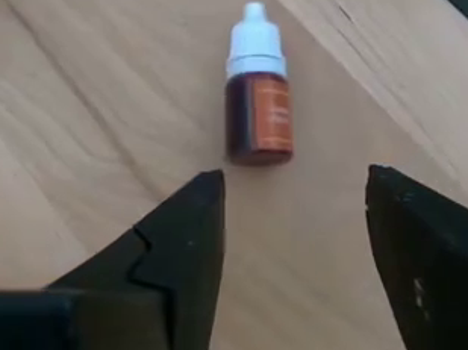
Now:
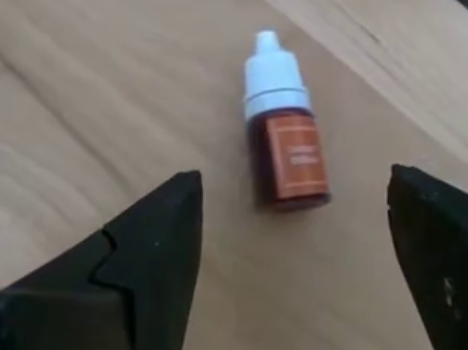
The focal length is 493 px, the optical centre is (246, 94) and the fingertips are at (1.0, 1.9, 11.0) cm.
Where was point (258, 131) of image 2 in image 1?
[237, 88]
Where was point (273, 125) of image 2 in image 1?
[252, 85]
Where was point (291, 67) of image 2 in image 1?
[273, 37]
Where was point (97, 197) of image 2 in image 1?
[79, 134]
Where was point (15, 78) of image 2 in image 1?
[21, 24]
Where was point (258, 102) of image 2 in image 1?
[242, 63]
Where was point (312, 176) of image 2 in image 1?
[280, 134]
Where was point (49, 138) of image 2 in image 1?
[44, 80]
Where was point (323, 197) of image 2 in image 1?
[287, 154]
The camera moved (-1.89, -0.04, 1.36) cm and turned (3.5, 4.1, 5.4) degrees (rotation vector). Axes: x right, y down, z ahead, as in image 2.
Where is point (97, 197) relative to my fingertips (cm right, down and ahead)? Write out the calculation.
Same point in image 1: (79, 134)
Lens distortion: small
Without the rotation = (79, 134) rotated by (-3.5, -4.1, -5.4) degrees = (43, 184)
Disparity in x = 43 - 97 = -54 px
Pixels from centre = 43 - 246 = -203 px
Depth = (focal length · move right - pixels from centre · move ahead) / disparity = (493 · (-1.89) - (-203) · 1.36) / (-54) = (-931.77 - (-276.08)) / (-54) = -655.69 / (-54) = 12.1 cm
Right of the camera = (x - centre x) · depth / focal length = (97 - 246) · 12.1 / 493 = -3.7 cm
Down from the camera = (y - centre y) · depth / focal length = (197 - 94) · 12.1 / 493 = 2.5 cm
Offset = (right, down, depth) - fingertips = (-3.7, 2.5, 12.1) - (1.0, 1.9, 11.0) = (-4.7, 0.6, 1.1) cm
Between the fingers? maybe
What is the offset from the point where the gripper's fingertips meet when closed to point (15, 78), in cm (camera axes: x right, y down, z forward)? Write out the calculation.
Same point in image 1: (21, 24)
Lens distortion: small
Without the rotation = (21, 24) rotated by (-3.5, -4.1, -5.4) degrees = (-26, 76)
Disparity in x = -26 - 15 = -41 px
Pixels from centre = -26 - 246 = -272 px
Depth = (focal length · move right - pixels from centre · move ahead) / disparity = (493 · (-1.89) - (-272) · 1.36) / (-41) = (-931.77 - (-369.92)) / (-41) = -561.85 / (-41) = 13.7 cm
Right of the camera = (x - centre x) · depth / focal length = (15 - 246) · 13.7 / 493 = -6.4 cm
Down from the camera = (y - centre y) · depth / focal length = (78 - 94) · 13.7 / 493 = -0.4 cm
Offset = (right, down, depth) - fingertips = (-6.4, -0.4, 13.7) - (1.0, 1.9, 11.0) = (-7.4, -2.3, 2.7) cm
Between the fingers? no
